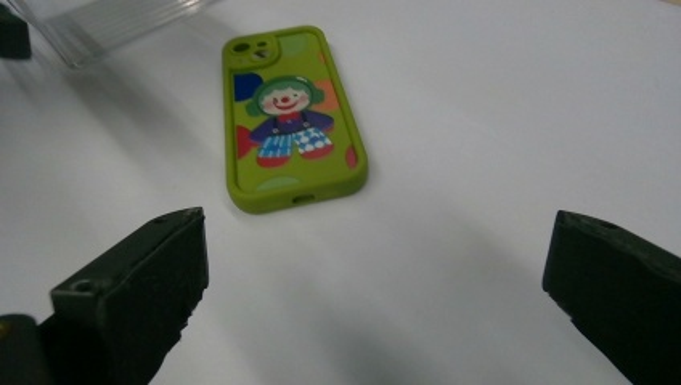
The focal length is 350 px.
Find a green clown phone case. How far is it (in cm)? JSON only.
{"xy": [296, 156], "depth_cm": 19.0}
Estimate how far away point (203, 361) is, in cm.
14.4
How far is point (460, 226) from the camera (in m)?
0.172
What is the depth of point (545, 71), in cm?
23.4
